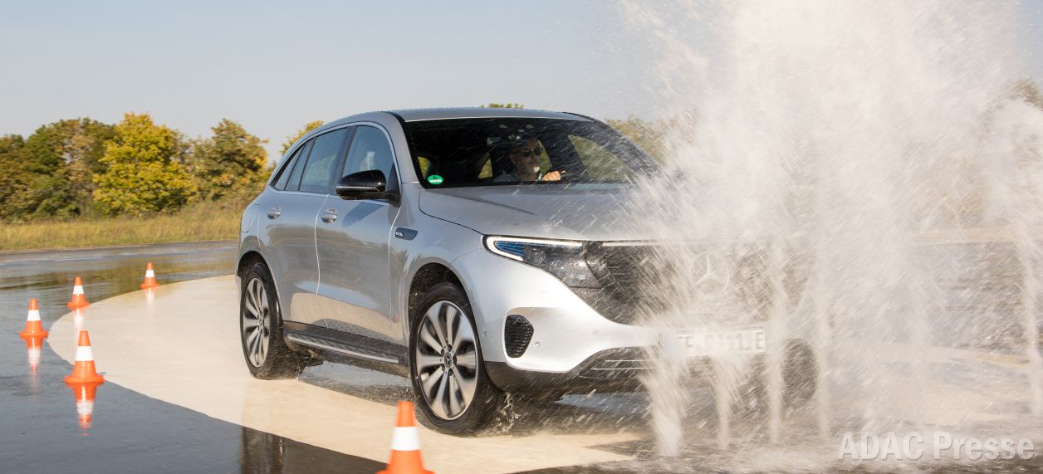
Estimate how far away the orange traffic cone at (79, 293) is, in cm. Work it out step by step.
Opposite edges: (78, 276), (78, 309)
Real size: about 40.3 cm
Size in pixels = 309 - 276 = 33 px
Focal length: about 1300 px
Depth = focal length * real size / size in pixels = 1300 * 40.3 / 33 = 1587.6 cm
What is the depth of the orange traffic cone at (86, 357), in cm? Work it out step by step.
Opposite edges: (84, 329), (84, 384)
Real size: about 38.8 cm
Size in pixels = 384 - 329 = 55 px
Depth = focal length * real size / size in pixels = 1300 * 38.8 / 55 = 917.1 cm
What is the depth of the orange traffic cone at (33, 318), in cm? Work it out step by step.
Opposite edges: (36, 298), (24, 339)
Real size: about 39.7 cm
Size in pixels = sqrt((36 - 24)^2 + (339 - 298)^2) = 43 px
Depth = focal length * real size / size in pixels = 1300 * 39.7 / 43 = 1200.2 cm
